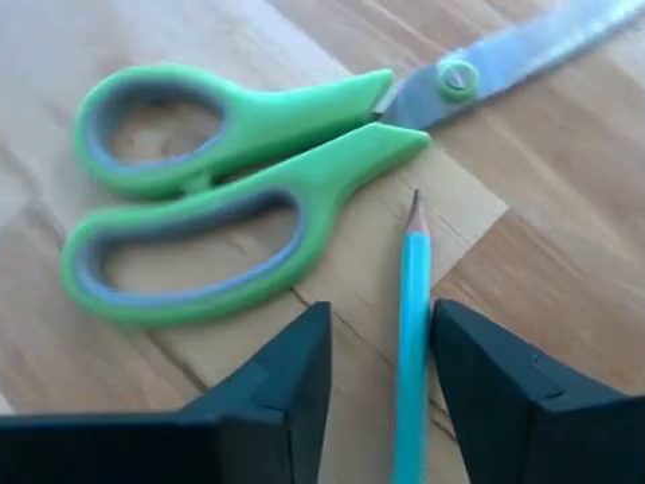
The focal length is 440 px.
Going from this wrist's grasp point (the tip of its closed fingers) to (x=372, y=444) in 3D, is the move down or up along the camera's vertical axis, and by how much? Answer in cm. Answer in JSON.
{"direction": "down", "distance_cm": 2.4}

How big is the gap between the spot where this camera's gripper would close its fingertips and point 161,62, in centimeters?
8.4

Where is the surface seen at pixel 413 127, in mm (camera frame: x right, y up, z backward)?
(21, 26, -98)

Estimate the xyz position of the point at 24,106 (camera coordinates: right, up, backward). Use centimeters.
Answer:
(-7.4, 3.4, -11.0)

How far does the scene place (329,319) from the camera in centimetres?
9.2

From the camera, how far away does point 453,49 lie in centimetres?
10.2

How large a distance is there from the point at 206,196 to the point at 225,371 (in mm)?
38

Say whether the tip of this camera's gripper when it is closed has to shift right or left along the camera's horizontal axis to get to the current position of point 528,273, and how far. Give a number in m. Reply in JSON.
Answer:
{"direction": "right", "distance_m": 0.029}

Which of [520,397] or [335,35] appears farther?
[335,35]

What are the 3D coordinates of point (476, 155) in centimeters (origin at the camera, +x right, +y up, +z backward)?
(3.4, 1.9, -9.6)

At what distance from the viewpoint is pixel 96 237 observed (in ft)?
0.33

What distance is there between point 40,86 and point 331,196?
8.1 cm

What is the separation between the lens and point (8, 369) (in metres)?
0.10

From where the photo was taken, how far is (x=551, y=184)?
93 mm

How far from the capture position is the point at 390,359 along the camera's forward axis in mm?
93

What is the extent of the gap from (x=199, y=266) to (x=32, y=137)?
0.179 ft

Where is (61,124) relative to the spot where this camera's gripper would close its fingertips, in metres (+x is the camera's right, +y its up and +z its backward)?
(-0.079, 0.048, -0.001)

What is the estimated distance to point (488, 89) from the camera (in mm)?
98

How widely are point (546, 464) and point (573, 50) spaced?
0.09m

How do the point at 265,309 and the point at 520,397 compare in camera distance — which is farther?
the point at 265,309

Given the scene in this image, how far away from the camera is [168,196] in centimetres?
10.3

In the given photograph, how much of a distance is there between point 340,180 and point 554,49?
5.9cm

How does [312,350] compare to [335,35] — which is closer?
[312,350]

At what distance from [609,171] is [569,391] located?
0.185 feet

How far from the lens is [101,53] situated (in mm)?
111
